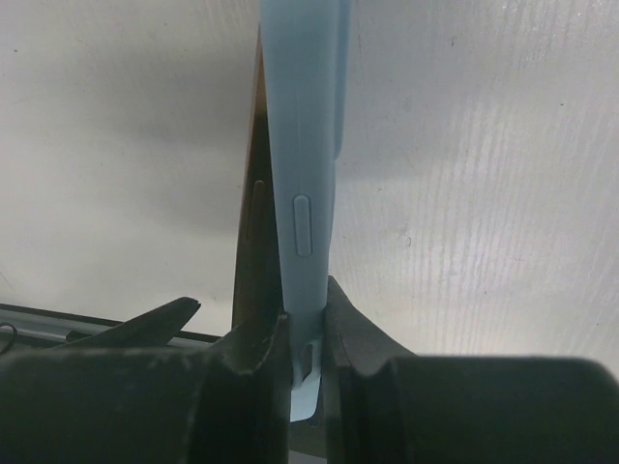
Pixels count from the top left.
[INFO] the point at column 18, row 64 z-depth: 7.5 inches
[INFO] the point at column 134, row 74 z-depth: 6.9 inches
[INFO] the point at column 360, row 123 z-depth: 6.2 inches
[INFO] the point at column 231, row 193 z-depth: 8.0 inches
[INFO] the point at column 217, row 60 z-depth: 6.3 inches
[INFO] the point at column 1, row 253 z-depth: 12.4 inches
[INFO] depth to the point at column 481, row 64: 5.2 inches
